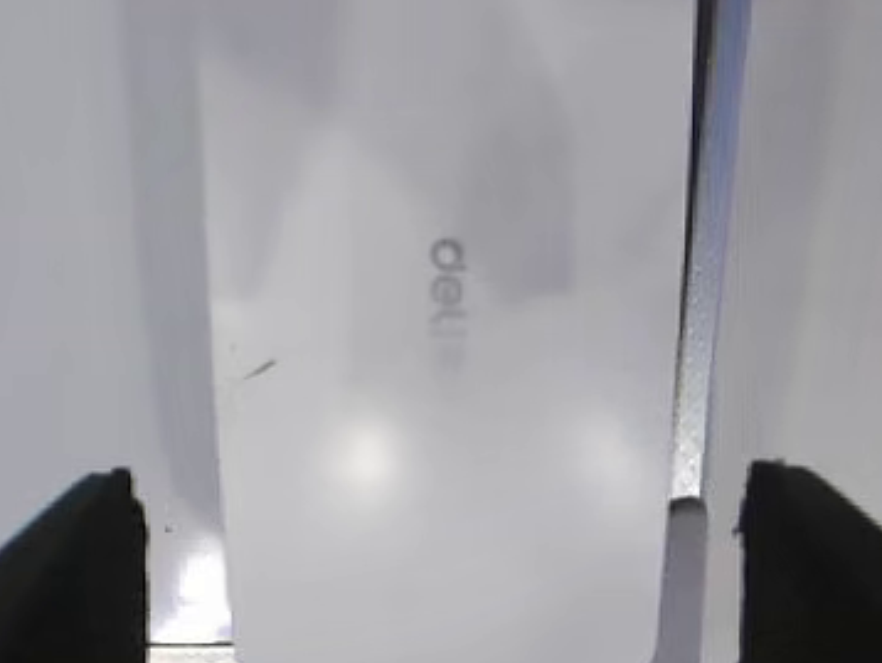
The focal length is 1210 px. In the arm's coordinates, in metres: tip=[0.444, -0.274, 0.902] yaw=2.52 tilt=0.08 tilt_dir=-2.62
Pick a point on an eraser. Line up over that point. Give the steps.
Eraser: at (442, 235)
Going straight down, the gripper lands at: (424, 383)
Offset right in the picture ≈ 0.003 m
Offset up in the picture ≈ 0.020 m
Picture right, in the arm's axes = (cos(yaw), sin(yaw)) = (cos(2.52), sin(2.52)) = (-0.813, 0.582)
Picture up, in the arm's axes = (-sin(yaw), cos(yaw)) = (-0.582, -0.813)
Move = offset right × picture right + offset up × picture up = 0.003 × (-0.813, 0.582) + 0.020 × (-0.582, -0.813) = (-0.014, -0.015) m
New position = tip + move = (0.444, -0.274) + (-0.014, -0.015) = (0.430, -0.289) m
Length of the move = √((-0.014)² + (-0.015)²) = 0.021 m
Already lined up (within 0.02 m)? 0.021 ≥ 0.02, so no
